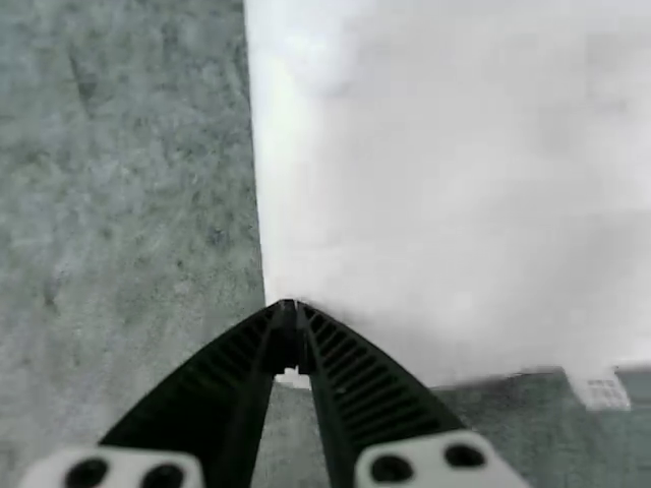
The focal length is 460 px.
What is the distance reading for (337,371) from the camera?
0.330 feet

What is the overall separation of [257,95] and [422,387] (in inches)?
3.90

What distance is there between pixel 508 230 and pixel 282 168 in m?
0.08

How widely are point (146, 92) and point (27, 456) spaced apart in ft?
0.46

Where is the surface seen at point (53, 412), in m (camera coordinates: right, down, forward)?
(-0.094, 0.063, 0.167)

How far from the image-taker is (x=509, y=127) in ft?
0.49

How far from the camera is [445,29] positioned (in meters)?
0.14

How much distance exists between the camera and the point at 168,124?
14.7 cm

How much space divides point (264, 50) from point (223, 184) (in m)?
0.04

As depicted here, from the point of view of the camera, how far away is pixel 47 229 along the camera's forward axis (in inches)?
6.00

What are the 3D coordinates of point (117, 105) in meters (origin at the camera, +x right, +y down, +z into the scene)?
(-0.061, -0.041, 0.145)

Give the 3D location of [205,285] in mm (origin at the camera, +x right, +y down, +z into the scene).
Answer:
(-37, 16, 160)

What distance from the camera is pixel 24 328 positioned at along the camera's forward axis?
0.16 meters

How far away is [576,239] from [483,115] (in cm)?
5.3

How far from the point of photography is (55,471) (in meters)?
0.07

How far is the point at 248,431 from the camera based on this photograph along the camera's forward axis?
0.303ft

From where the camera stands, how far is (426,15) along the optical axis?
0.14m
